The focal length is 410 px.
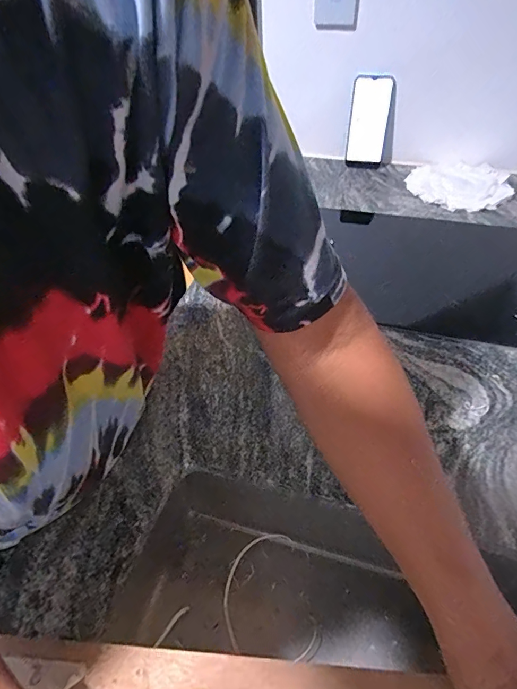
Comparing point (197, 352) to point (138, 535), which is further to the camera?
point (197, 352)

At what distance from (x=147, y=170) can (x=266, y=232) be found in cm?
6.8

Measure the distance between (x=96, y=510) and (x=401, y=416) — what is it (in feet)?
0.944

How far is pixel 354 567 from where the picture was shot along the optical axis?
51.9 centimetres

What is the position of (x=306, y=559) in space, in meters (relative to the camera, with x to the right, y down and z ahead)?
(0.063, 0.284, 0.536)

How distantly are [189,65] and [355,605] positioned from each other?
22.16 inches

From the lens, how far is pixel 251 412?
17.36 inches

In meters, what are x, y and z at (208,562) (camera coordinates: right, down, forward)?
(-0.067, 0.293, 0.545)

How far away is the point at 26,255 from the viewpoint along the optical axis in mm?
205

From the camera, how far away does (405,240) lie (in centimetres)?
71.9

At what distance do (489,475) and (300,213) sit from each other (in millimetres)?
316

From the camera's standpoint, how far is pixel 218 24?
177 millimetres

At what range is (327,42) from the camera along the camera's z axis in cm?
75.2

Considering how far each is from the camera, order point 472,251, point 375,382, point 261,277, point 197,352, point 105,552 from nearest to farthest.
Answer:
point 261,277, point 375,382, point 105,552, point 197,352, point 472,251

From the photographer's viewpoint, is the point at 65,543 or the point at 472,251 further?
the point at 472,251

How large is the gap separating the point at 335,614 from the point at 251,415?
275 mm

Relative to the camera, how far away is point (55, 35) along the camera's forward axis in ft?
0.491

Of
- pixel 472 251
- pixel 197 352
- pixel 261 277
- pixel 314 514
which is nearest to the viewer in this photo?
pixel 261 277

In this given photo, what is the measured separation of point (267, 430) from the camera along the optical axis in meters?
0.426

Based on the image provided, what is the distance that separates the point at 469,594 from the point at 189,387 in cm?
32.3

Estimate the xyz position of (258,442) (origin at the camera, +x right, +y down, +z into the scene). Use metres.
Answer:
(0.000, 0.100, 0.416)

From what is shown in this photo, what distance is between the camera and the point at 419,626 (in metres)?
0.464
